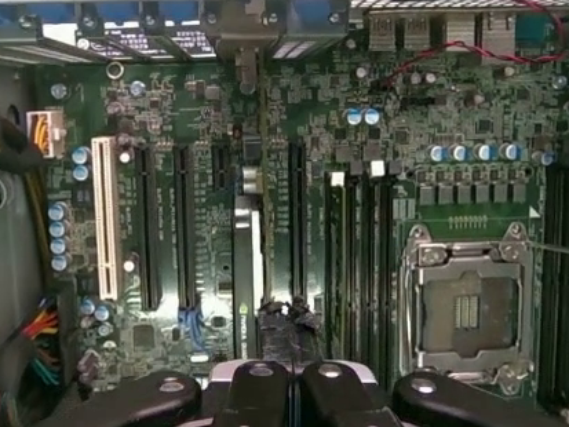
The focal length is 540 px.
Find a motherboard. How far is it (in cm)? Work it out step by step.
Location: (295, 211)
Endpoints: (50, 204), (546, 204)
Size in the image = 546 - 50 = 496 px
Physical size ≈ 27.3 cm
Distance = focal length * physical size / size in the image = 540 * 27.3 / 496 = 29.7 cm
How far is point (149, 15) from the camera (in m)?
0.177
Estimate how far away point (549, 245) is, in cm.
29.7
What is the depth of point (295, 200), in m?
0.295
